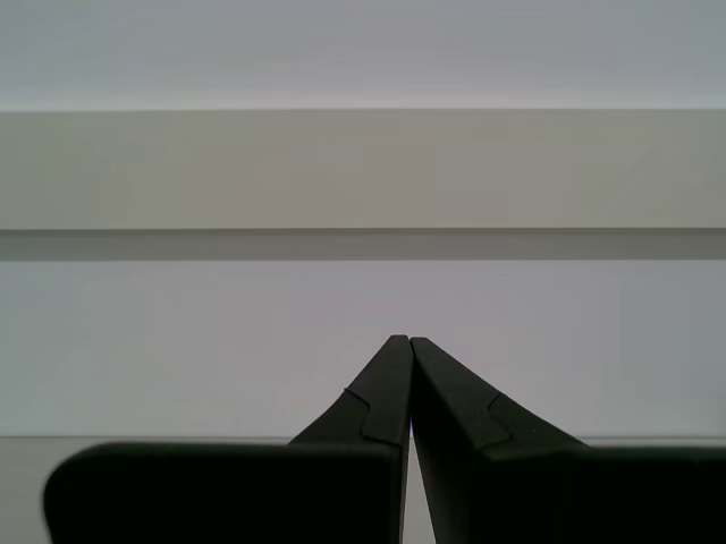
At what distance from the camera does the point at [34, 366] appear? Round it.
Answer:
57 centimeters
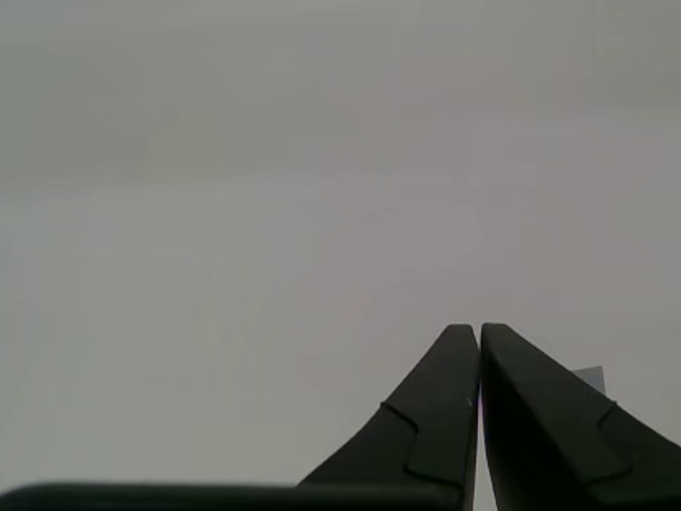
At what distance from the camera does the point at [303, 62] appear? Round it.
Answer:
32 centimeters
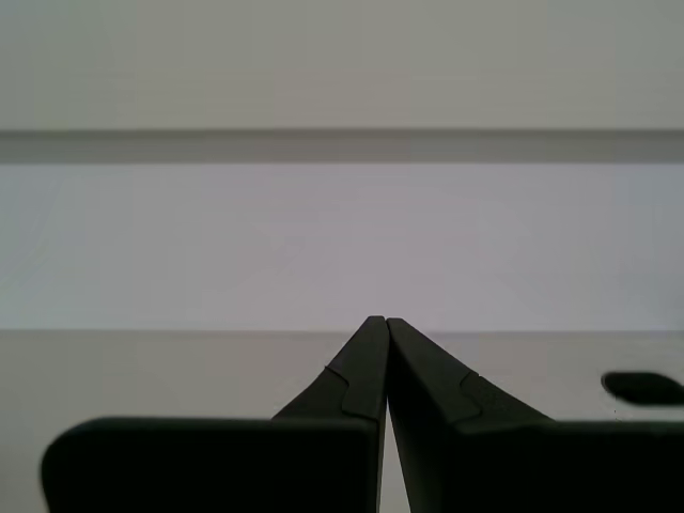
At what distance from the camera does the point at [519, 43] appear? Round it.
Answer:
43 centimeters
